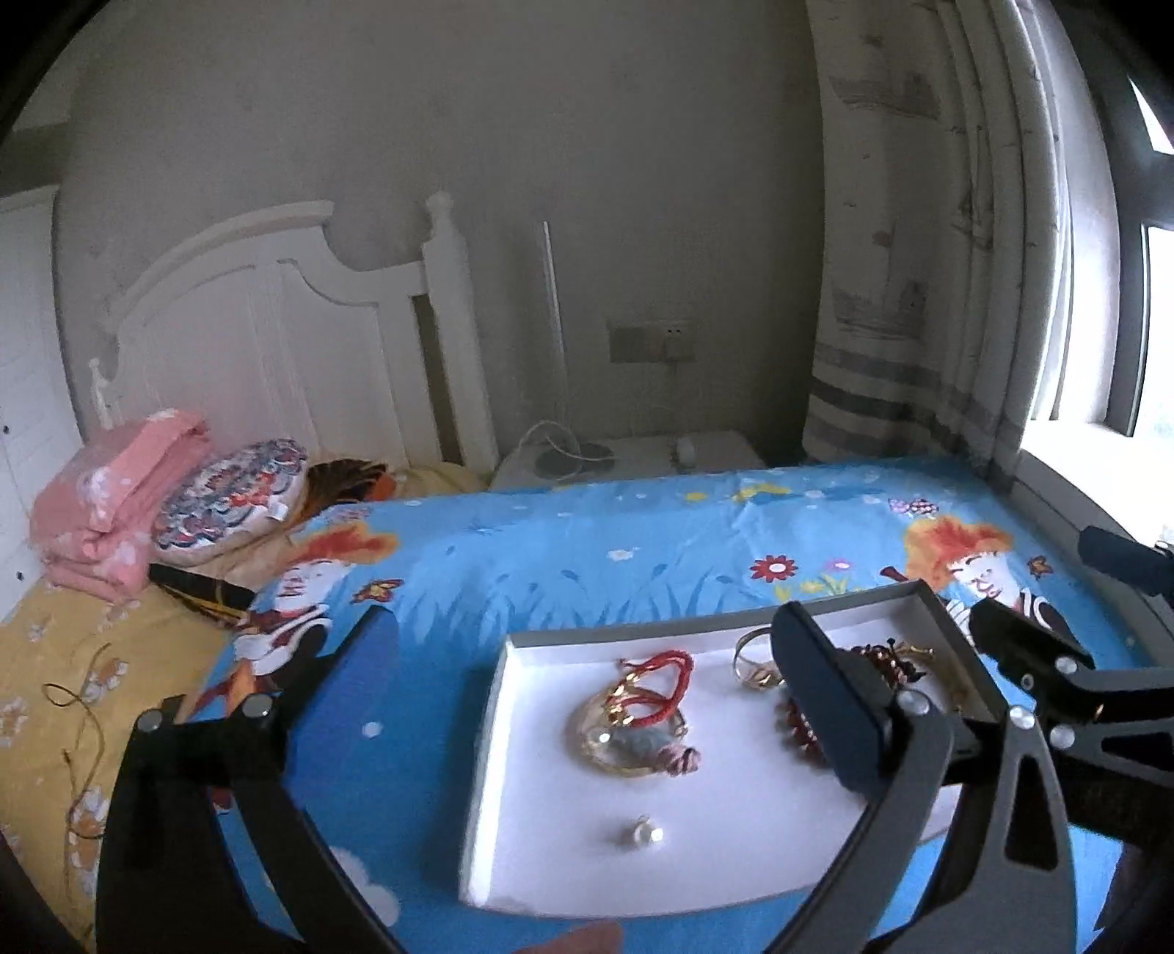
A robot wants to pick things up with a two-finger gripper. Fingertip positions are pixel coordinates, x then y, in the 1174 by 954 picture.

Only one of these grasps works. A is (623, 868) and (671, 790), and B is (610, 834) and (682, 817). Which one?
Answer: B

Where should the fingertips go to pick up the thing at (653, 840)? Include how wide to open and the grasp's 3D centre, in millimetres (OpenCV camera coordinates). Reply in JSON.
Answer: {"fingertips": [[589, 842], [706, 819]], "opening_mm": 58, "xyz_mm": [31, 170, 170]}

